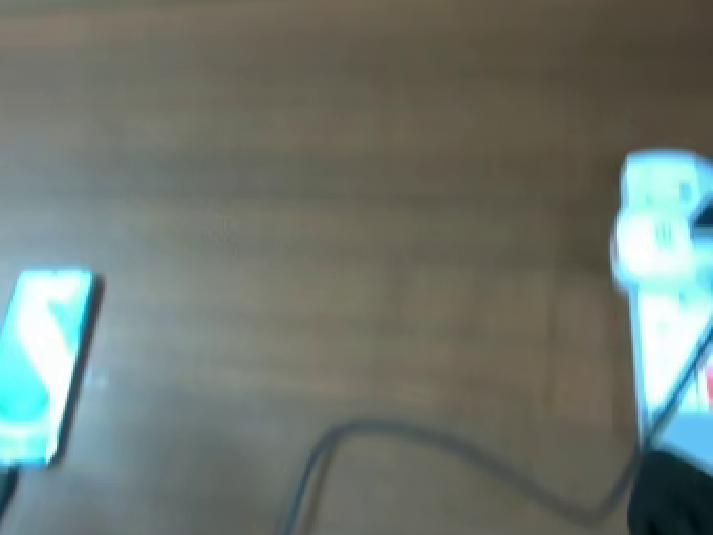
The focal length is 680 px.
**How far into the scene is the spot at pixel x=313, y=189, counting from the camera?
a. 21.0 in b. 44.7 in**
a

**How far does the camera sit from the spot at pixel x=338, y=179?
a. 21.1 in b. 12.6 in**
a

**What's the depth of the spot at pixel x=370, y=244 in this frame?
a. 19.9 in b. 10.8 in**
a

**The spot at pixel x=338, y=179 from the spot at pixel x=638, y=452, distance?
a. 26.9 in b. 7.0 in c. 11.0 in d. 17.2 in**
c

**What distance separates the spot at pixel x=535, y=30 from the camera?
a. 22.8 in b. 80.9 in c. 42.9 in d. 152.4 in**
a

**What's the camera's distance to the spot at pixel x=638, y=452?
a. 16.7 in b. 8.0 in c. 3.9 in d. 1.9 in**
a

